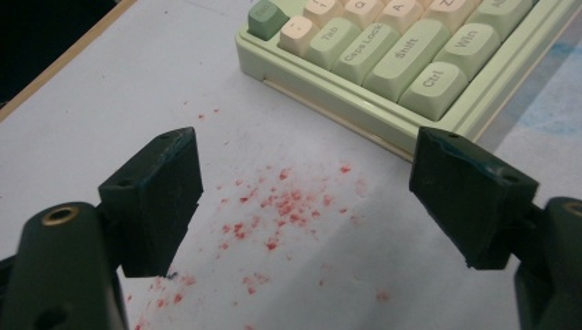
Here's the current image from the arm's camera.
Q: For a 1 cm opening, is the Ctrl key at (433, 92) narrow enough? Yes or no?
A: no
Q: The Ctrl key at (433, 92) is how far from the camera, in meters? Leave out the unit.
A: 0.115
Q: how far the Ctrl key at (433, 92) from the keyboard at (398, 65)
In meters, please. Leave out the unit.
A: 0.020
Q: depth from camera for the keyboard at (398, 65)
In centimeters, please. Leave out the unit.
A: 12.6
